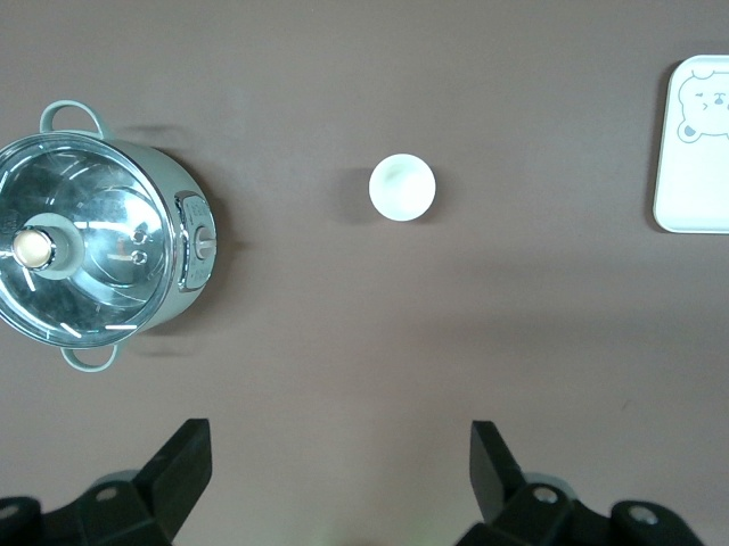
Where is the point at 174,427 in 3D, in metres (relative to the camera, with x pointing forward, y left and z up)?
(0.665, 0.293, -0.227)

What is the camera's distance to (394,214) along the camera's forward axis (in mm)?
522

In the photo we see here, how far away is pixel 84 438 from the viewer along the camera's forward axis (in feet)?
2.209

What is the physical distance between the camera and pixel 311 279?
0.621 meters

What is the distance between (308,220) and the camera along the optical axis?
0.608 m

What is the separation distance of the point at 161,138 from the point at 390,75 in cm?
32.0

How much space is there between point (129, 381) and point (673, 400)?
798 millimetres

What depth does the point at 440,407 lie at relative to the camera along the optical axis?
644 mm

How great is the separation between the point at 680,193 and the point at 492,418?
396mm

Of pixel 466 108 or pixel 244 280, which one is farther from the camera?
pixel 244 280

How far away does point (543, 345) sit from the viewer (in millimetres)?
623

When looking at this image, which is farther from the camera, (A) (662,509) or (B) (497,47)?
(B) (497,47)

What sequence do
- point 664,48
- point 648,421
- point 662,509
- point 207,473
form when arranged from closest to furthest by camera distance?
1. point 662,509
2. point 207,473
3. point 664,48
4. point 648,421

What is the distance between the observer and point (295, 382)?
0.646 m

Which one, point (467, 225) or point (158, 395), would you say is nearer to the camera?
point (467, 225)

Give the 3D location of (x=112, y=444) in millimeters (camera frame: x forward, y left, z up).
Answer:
(673, 394, -256)

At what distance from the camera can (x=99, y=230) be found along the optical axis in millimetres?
565

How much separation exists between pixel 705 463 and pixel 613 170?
453mm

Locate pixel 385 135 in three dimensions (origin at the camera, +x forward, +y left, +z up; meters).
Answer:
(0.587, -0.023, 0.189)

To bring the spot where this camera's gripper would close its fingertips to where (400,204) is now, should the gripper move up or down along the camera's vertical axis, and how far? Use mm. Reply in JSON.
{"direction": "up", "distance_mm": 150}

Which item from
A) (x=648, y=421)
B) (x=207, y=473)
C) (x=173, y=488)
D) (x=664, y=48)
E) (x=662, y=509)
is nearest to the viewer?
(x=662, y=509)

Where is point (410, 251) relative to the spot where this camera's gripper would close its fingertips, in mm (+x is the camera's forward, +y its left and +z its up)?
(445, -69, 98)

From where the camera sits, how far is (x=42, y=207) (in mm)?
527

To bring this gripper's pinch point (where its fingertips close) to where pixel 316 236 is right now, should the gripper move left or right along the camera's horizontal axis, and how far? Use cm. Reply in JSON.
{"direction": "left", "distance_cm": 6.2}

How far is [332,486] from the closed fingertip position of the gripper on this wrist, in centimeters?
56.9

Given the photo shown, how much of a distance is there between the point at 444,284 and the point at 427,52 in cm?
30.6

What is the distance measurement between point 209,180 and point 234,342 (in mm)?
233
